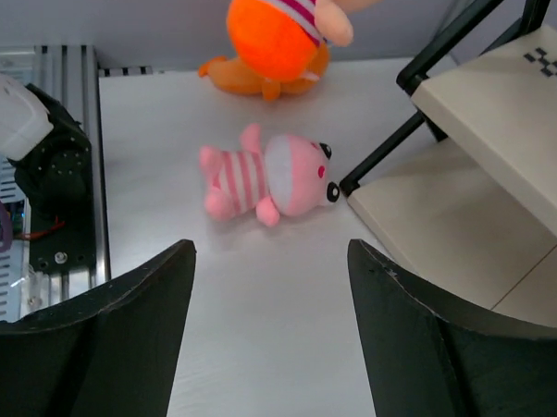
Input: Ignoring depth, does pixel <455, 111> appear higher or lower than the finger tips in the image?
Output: higher
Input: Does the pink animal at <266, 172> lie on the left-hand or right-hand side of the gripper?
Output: left
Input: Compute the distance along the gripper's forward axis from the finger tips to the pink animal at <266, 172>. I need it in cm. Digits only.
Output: 24.3
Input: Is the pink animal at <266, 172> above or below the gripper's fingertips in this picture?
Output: above
